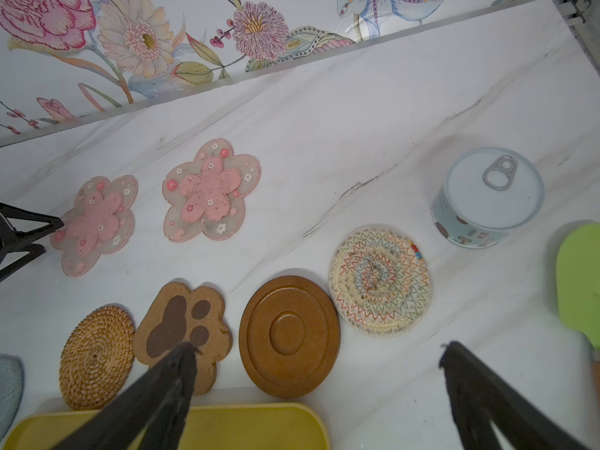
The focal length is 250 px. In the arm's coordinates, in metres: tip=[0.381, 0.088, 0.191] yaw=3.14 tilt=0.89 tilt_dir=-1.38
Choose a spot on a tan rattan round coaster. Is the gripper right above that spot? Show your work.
Tan rattan round coaster: at (96, 351)
Going straight down, the gripper lands at: (354, 337)
Gap right in the picture ≈ -0.316 m
Gap up in the picture ≈ -0.015 m
Picture right, in the arm's axes = (cos(yaw), sin(yaw)) = (cos(3.14), sin(3.14)) = (-1.000, 0.002)
Picture up, in the arm's axes = (-sin(yaw), cos(yaw)) = (-0.002, -1.000)
Move = gap right · picture right + gap up · picture up = -0.316 · (-1.000, 0.002) + (-0.015) · (-0.002, -1.000) = (0.316, 0.014) m
Target = tip + move = (0.381, 0.088) + (0.316, 0.014) = (0.697, 0.102) m
Length of the move = √(0.316² + 0.014²) = 0.316 m
Lined up (within 0.02 m)? 0.316 ≥ 0.02, so no
